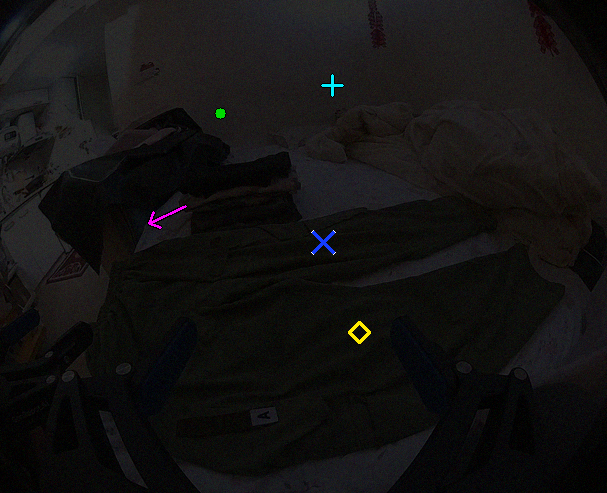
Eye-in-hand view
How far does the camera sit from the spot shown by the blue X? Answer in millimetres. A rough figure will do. It's roughly 484 mm from the lens.
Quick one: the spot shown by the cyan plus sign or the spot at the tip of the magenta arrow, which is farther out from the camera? My answer is the spot shown by the cyan plus sign.
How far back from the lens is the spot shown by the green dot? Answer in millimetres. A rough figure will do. It's about 1422 mm away.
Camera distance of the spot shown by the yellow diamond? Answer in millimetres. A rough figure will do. Approximately 310 mm.
